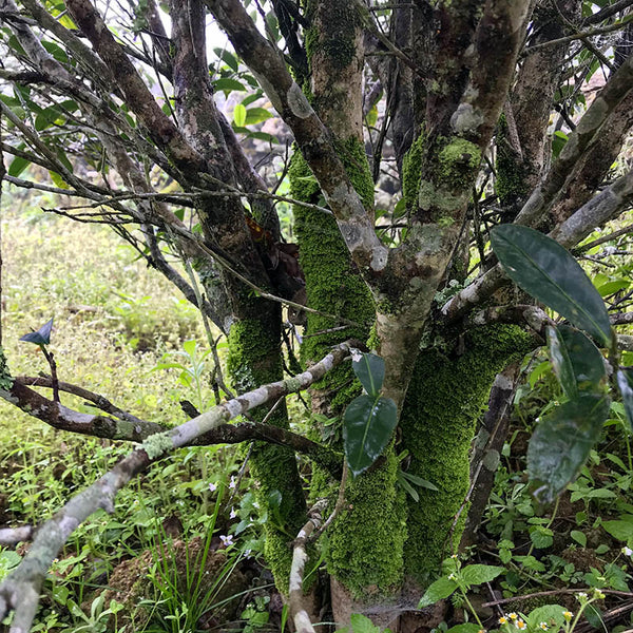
How wide is the green leaf at (x=551, y=277), for grasping purposes, in millimetres? Answer in JSON.
=> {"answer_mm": 41}
How long does the green leaf at (x=551, y=277) measure from end to end, in millimetres? Answer in JSON.
=> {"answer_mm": 115}
